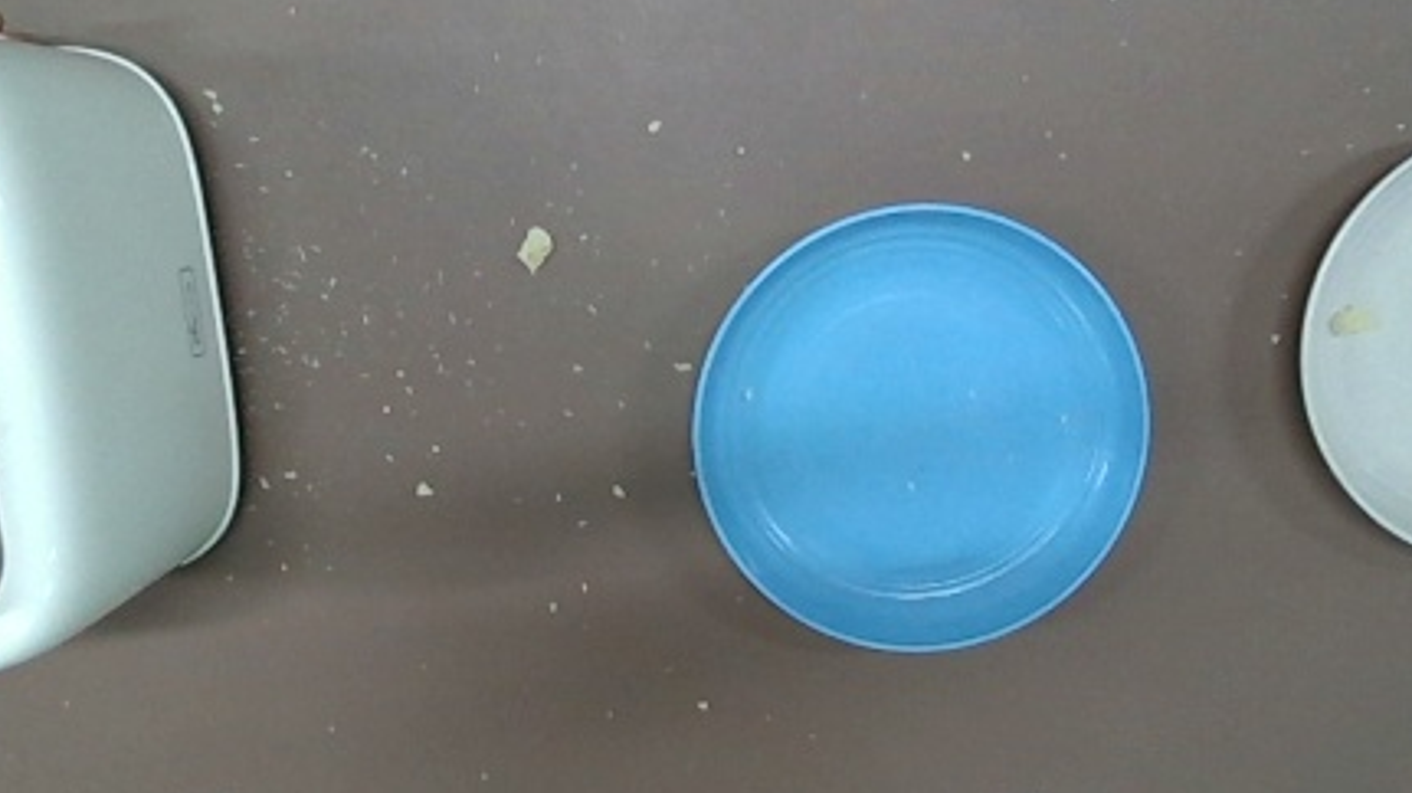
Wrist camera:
Question: In the picture, would the blue plate at pixel (925, 381) be moved right or left to get to the toaster at pixel (27, 162)?
a: left
b: right
Answer: a

Question: Would you say the blue plate at pixel (925, 381) is narrower than 30 centimetres?
a: No
b: Yes
Answer: b

Question: To put the blue plate at pixel (925, 381) at the toaster at pixel (27, 162), which way in the frame must it move? Pick up or down.
a: up
b: down
Answer: a

